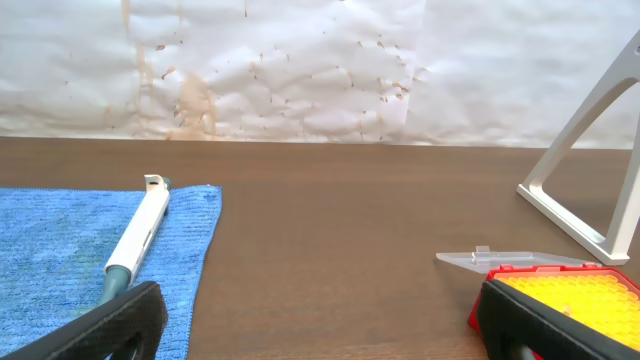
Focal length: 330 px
**Question:** how far forward must the claw go to be level with the tip box at pixel column 575, row 300
**Answer:** ~13.2 cm

**Question:** gap between jaw tips and the pipette at pixel column 138, row 238?
**Answer:** ~28.3 cm

**Question:** how far do I still have to push forward to be even with the cloth at pixel column 61, row 251
**Answer:** ~17.6 cm

**Question:** I need to line up with the tip box at pixel column 575, row 300. How far sideways?
**Answer:** right 20.3 cm

